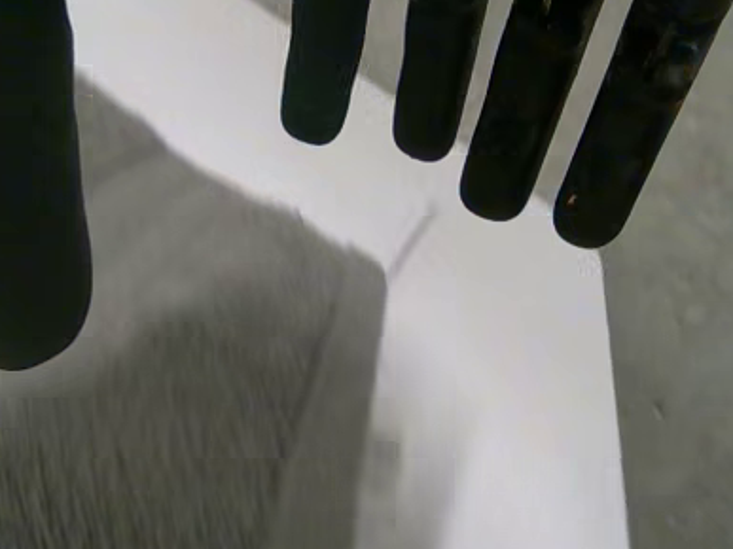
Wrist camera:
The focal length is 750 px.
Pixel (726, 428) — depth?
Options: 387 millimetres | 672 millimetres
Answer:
672 millimetres
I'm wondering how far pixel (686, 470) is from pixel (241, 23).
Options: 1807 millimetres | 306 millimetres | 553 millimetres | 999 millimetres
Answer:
553 millimetres
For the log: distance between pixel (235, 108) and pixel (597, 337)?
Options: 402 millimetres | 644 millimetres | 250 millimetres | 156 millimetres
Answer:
250 millimetres
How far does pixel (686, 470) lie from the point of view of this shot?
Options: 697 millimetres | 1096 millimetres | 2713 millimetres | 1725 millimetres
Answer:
697 millimetres
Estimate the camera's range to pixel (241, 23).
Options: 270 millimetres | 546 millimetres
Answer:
546 millimetres
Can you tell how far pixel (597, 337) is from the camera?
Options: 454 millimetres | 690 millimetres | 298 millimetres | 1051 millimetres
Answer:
454 millimetres
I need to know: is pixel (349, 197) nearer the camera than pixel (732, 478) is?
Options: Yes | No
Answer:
Yes
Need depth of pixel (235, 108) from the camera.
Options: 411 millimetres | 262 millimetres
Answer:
411 millimetres
